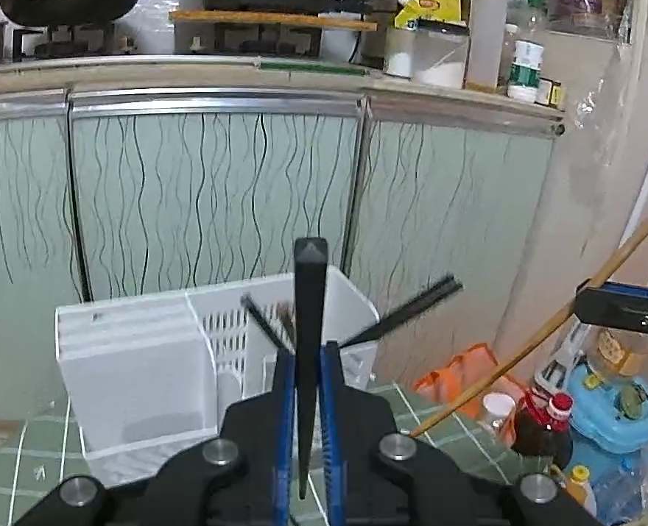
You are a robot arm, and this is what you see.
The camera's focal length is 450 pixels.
Question: Depth to the white utensil holder near (155, 363), please.
[A] 11.3in
[B] 7.0in
[C] 4.4in
[D] 2.7in
Answer: [A] 11.3in

Question: What distance is the blue toy near (613, 413) from the camera at?
[A] 44.4in
[B] 20.8in
[C] 64.8in
[D] 30.4in
Answer: [D] 30.4in

Question: Camera-to-black chopstick near (308, 295) range?
[A] 2.5in
[B] 5.5in
[C] 3.7in
[D] 8.2in
Answer: [C] 3.7in

